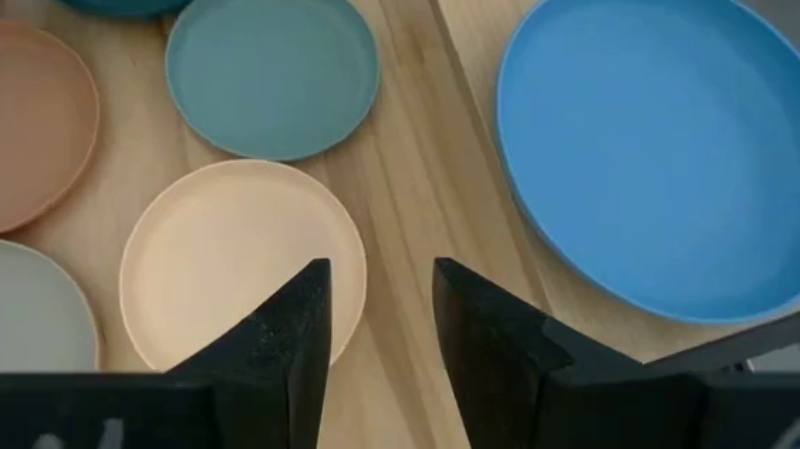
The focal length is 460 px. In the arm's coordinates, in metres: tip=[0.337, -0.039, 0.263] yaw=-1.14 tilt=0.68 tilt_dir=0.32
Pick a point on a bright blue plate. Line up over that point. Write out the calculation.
Bright blue plate: at (648, 117)
Where the gripper would land: (329, 322)
Offset right in the picture ≈ 0.166 m
Offset up in the picture ≈ 0.102 m
Picture right, in the arm's axes = (cos(yaw), sin(yaw)) = (cos(-1.14), sin(-1.14)) = (0.418, -0.909)
Picture up, in the arm's axes = (-sin(yaw), cos(yaw)) = (0.909, 0.418)
Move = offset right * picture right + offset up * picture up = 0.166 * (0.418, -0.909) + 0.102 * (0.909, 0.418) = (0.162, -0.108) m
Target = tip + move = (0.337, -0.039) + (0.162, -0.108) = (0.499, -0.147) m
Length of the move = sqrt(0.162^2 + (-0.108)^2) = 0.195 m
Lined up before the move (within 0.02 m)? 0.195 >= 0.02, so no
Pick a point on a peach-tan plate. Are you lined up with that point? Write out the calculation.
Peach-tan plate: at (247, 219)
Where the gripper would land: (329, 322)
Offset right in the picture ≈ -0.068 m
Offset up in the picture ≈ 0.082 m
Picture right, in the arm's axes = (cos(yaw), sin(yaw)) = (cos(-1.14), sin(-1.14)) = (0.418, -0.909)
Picture up, in the arm's axes = (-sin(yaw), cos(yaw)) = (0.909, 0.418)
Move = offset right * picture right + offset up * picture up = -0.068 * (0.418, -0.909) + 0.082 * (0.909, 0.418) = (0.046, 0.096) m
Target = tip + move = (0.337, -0.039) + (0.046, 0.096) = (0.383, 0.057) m
Length of the move = sqrt(0.046^2 + 0.096^2) = 0.106 m
Lined up (within 0.02 m)? 0.106 >= 0.02, so no
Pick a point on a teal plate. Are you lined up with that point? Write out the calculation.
Teal plate: at (272, 56)
Where the gripper would land: (329, 322)
Offset right in the picture ≈ -0.057 m
Offset up in the picture ≈ 0.238 m
Picture right, in the arm's axes = (cos(yaw), sin(yaw)) = (cos(-1.14), sin(-1.14)) = (0.418, -0.909)
Picture up, in the arm's axes = (-sin(yaw), cos(yaw)) = (0.909, 0.418)
Move = offset right * picture right + offset up * picture up = -0.057 * (0.418, -0.909) + 0.238 * (0.909, 0.418) = (0.193, 0.151) m
Target = tip + move = (0.337, -0.039) + (0.193, 0.151) = (0.530, 0.112) m
Length of the move = sqrt(0.193^2 + 0.151^2) = 0.245 m
Lined up (within 0.02 m)? 0.245 >= 0.02, so no
